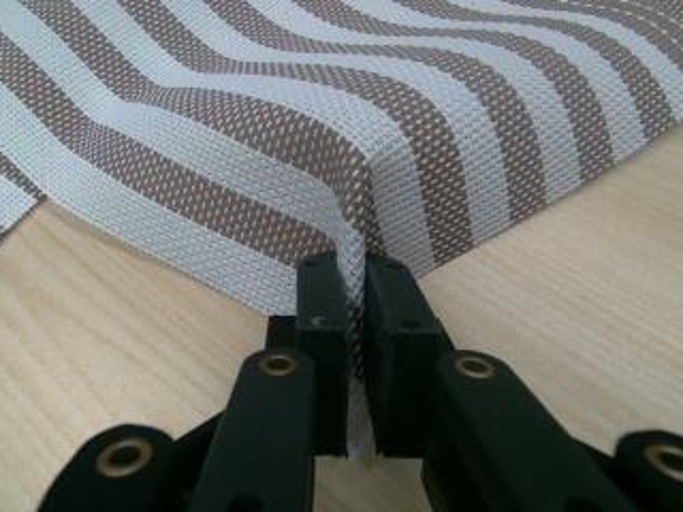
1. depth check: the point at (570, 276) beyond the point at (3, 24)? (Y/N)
N
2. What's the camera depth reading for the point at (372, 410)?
roughly 8 cm
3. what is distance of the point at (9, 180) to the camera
roughly 13 cm
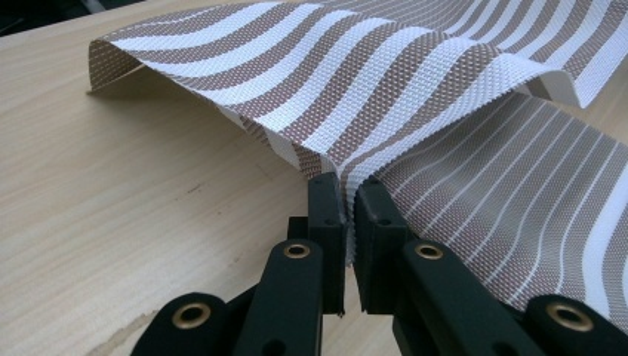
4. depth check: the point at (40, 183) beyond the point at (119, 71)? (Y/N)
N
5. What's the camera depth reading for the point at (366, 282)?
roughly 8 cm
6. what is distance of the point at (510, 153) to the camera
roughly 24 cm
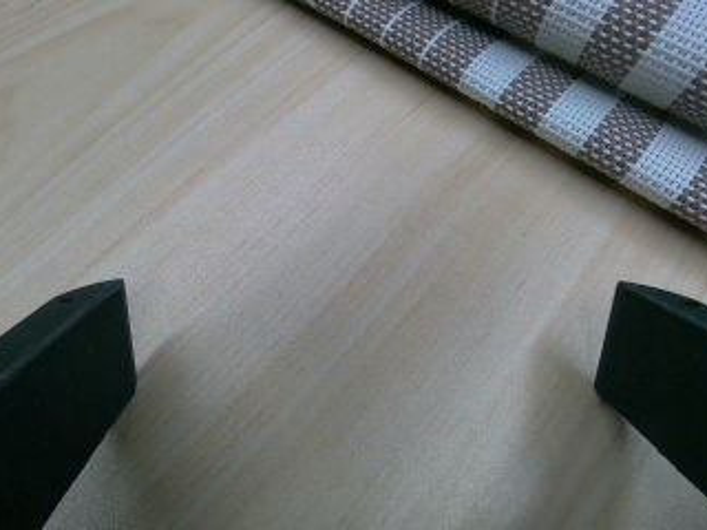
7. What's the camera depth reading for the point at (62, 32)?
roughly 14 cm
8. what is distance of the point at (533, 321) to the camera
roughly 11 cm
